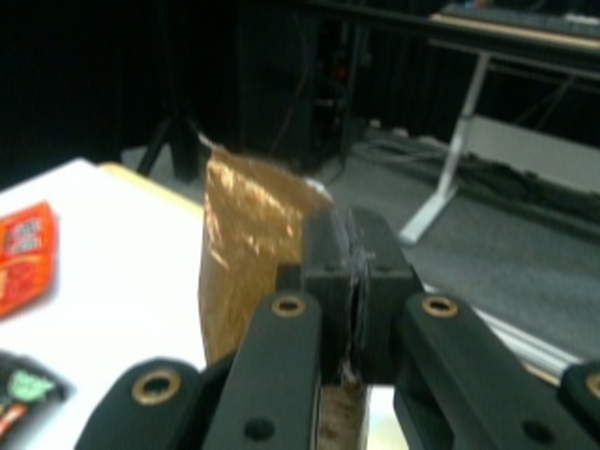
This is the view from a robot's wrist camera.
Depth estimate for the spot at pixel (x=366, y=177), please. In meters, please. 1.9
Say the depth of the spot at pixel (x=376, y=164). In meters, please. 2.0
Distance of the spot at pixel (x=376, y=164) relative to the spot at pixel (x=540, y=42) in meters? 1.2
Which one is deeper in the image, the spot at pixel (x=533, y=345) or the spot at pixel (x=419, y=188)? spot at pixel (x=419, y=188)
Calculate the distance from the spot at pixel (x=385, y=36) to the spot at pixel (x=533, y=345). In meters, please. 1.5
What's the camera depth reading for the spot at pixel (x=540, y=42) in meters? 0.8
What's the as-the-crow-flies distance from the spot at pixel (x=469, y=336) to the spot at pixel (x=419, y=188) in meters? 1.9
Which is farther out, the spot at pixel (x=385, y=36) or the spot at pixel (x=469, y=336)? spot at pixel (x=385, y=36)
